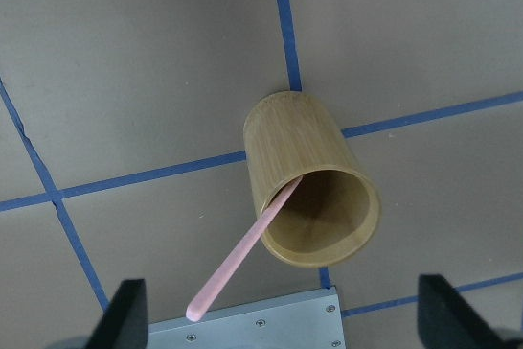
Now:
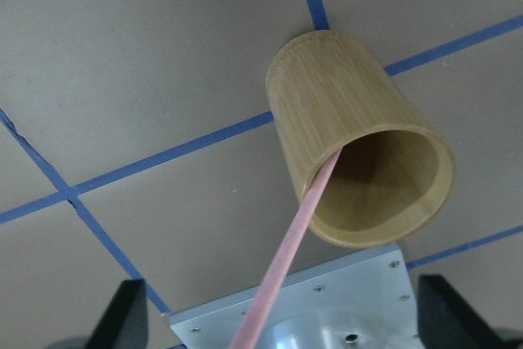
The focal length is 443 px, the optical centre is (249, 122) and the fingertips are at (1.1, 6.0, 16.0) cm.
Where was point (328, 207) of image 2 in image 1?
[279, 230]
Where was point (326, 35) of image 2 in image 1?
[298, 95]
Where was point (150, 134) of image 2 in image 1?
[139, 154]
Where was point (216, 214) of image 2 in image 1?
[182, 235]
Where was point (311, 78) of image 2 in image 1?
[281, 125]
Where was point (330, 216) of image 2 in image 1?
[280, 237]
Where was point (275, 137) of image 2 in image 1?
[245, 173]
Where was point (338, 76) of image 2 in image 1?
[302, 126]
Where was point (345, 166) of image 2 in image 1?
[298, 203]
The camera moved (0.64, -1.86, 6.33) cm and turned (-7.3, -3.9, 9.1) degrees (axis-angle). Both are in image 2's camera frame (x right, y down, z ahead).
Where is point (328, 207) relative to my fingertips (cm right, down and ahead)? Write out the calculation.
In image 1: (279, 230)
Lens distortion: small
With the camera's turn undone = (279, 230) rotated by (7.3, 3.9, -9.1) degrees = (321, 164)
Parallax in y = 164 - 207 = -43 px
Pixels from centre = 164 - 122 = 42 px
Depth = (focal length * move down - pixels from centre * move ahead) / parallax = (443 * (-1.86) - 42 * 6.33) / (-43) = (-823.98 - 265.86) / (-43) = -1089.84 / (-43) = 25.3 cm
Right of the camera = (x - centre x) * depth / focal length = (328 - 249) * 25.3 / 443 = 4.5 cm
Down from the camera = (y - centre y) * depth / focal length = (207 - 122) * 25.3 / 443 = 4.9 cm
From the fingertips = (right, down, depth) - fingertips = (4.5, 4.9, 25.3) - (1.1, 6.0, 16.0) = (3.4, -1.1, 9.3) cm
Between the fingers? no
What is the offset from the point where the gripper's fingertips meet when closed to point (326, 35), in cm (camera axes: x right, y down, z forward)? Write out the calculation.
In image 1: (298, 95)
Lens distortion: small
With the camera's turn undone = (298, 95) rotated by (7.3, 3.9, -9.1) degrees = (320, 27)
Parallax in y = 27 - 35 = -8 px, too small to triangulate
Depth by eye ≈ 30.8 cm
Right of the camera = (x - centre x) * depth / focal length = (326 - 249) * 30.8 / 443 = 5.4 cm
Down from the camera = (y - centre y) * depth / focal length = (35 - 122) * 30.8 / 443 = -6.0 cm
From the fingertips = (right, down, depth) - fingertips = (5.4, -6.0, 30.8) - (1.1, 6.0, 16.0) = (4.3, -12.0, 14.8) cm
Between the fingers? no
